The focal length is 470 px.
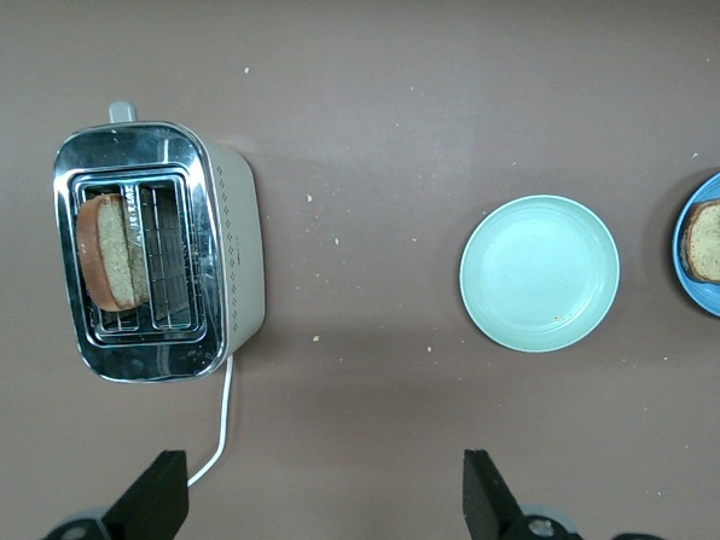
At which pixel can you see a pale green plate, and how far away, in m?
(540, 274), 0.600 m

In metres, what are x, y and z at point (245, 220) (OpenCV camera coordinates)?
(-0.130, -0.056, 0.535)

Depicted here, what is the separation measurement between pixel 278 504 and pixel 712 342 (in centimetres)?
62.6

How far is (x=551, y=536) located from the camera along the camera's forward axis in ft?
0.325

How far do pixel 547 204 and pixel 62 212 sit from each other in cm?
53.4

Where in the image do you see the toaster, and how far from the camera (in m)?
(161, 247), 0.470 m

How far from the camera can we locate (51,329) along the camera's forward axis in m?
0.636

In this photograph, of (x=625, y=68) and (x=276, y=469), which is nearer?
(x=625, y=68)

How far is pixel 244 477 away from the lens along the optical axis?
65.0 cm

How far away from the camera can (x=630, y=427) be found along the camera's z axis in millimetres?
623

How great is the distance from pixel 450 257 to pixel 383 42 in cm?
28.0

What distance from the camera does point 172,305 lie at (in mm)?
461

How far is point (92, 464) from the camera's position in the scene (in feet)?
2.152

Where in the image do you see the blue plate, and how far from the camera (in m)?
[715,300], 0.589 m

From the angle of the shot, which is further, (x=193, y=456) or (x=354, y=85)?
(x=193, y=456)

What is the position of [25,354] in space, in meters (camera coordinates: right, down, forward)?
(-0.466, 0.118, 0.641)

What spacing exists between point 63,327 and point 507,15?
70.9cm

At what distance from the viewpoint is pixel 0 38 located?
59.6 centimetres

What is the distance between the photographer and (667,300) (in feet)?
1.984
